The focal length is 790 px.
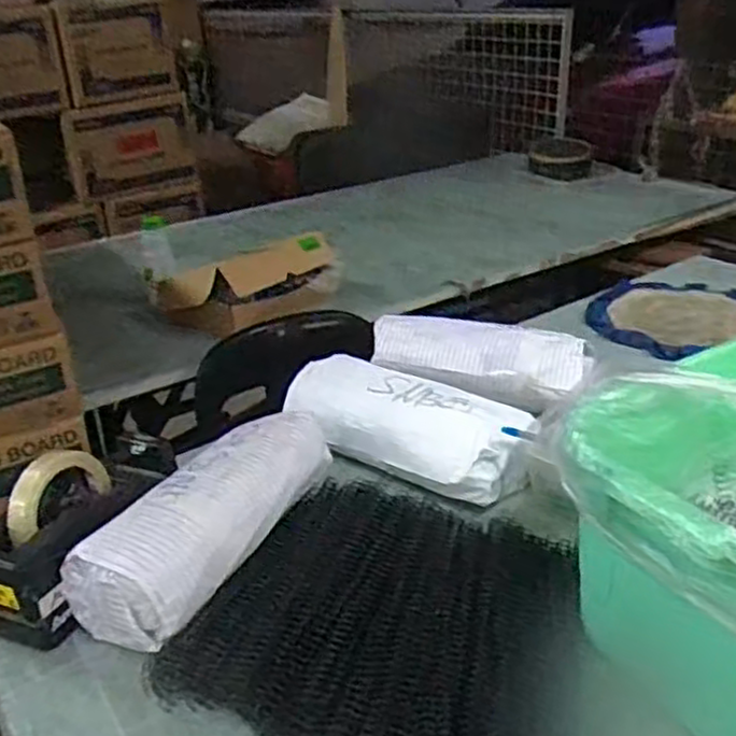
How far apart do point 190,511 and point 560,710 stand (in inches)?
13.31

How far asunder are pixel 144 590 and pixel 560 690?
1.055ft

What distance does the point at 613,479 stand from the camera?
506 mm

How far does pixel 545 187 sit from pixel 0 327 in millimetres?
2045

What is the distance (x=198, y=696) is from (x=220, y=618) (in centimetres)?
5.9

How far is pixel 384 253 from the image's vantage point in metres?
2.184

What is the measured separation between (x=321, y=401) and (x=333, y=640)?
1.173 feet

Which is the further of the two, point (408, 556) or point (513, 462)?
point (513, 462)

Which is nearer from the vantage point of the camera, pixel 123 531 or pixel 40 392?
pixel 123 531

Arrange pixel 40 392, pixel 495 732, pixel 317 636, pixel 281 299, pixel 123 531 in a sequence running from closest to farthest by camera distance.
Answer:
pixel 495 732
pixel 317 636
pixel 123 531
pixel 40 392
pixel 281 299

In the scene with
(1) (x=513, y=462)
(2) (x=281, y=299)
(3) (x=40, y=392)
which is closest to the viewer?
(1) (x=513, y=462)

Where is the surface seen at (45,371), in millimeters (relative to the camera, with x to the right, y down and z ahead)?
(-518, 6, 1267)

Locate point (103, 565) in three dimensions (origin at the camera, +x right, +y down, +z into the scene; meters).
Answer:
(-0.211, 0.157, 0.628)

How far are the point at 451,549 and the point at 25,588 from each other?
1.176 feet

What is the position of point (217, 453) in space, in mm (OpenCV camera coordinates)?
(-144, 82, 754)

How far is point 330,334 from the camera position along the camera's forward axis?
1.559m

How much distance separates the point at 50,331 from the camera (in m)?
1.266

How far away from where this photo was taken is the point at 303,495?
2.420 ft

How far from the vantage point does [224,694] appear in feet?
1.934

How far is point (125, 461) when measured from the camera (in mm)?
807

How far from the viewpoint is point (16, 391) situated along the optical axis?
48.56 inches

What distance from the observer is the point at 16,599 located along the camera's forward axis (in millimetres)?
655

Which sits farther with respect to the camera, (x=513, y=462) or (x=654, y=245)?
(x=654, y=245)
